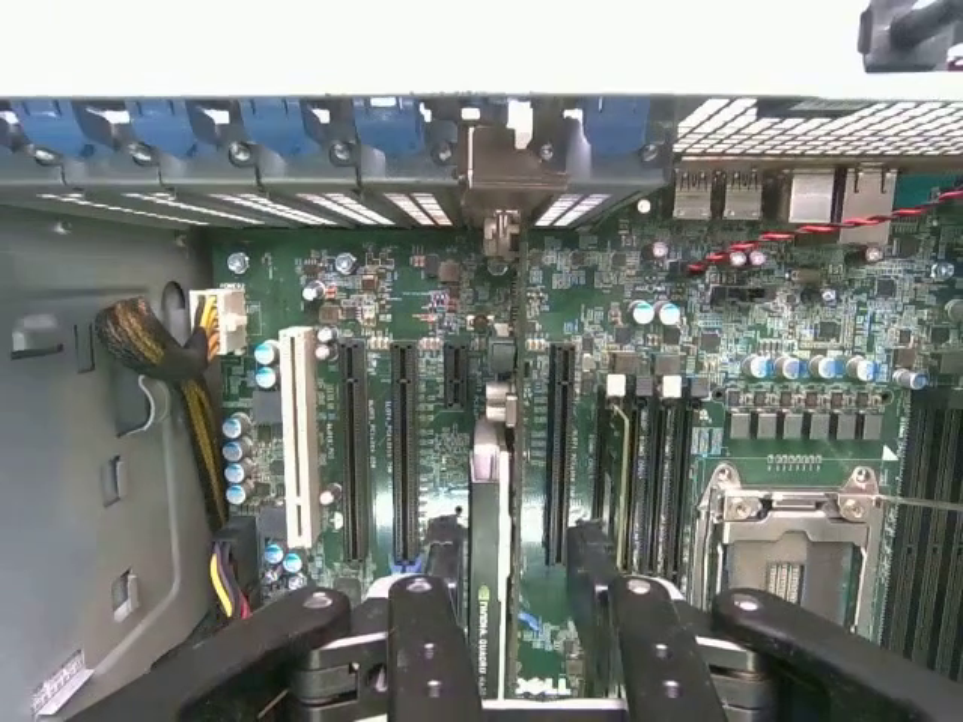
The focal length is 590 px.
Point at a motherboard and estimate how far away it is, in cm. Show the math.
Position in the image: (716, 409)
Edge pixels: (226, 474), (912, 430)
Apparent size = sqrt((912 - 226)^2 + (474 - 430)^2) = 687 px
Physical size ≈ 27.5 cm
Distance from the camera = focal length * physical size / apparent size = 590 * 27.5 / 687 = 23.6 cm
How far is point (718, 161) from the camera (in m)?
0.19
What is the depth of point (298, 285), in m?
0.23
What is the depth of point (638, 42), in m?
0.08
